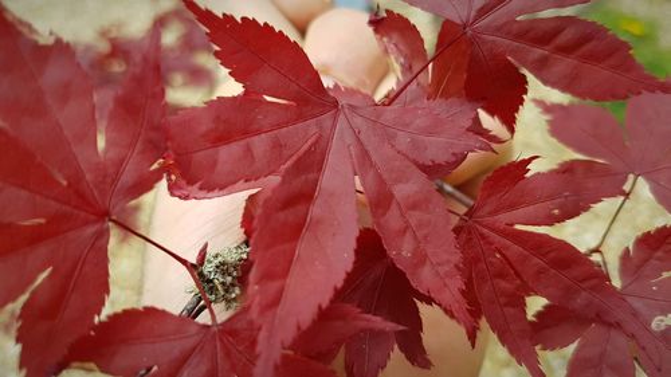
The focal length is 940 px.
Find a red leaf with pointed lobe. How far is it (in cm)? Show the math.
Position in the image: (540, 254)
Edge pixels: (518, 163), (540, 374)
Size in the image = √((540 − 518)² + (374 − 163)²) = 212 px
Real size ≈ 4.6 cm
Depth = focal length × real size / size in the image = 940 × 4.6 / 212 = 20.4 cm
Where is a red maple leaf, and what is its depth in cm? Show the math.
Position in the image: (168, 345)
Edge pixels: (74, 344), (254, 346)
Size in the image = √((254 − 74)² + (346 − 344)²) = 180 px
Real size ≈ 3.5 cm
Depth = focal length × real size / size in the image = 940 × 3.5 / 180 = 18.3 cm
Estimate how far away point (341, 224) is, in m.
0.174
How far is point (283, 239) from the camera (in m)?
0.169
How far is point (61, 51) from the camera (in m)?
0.169
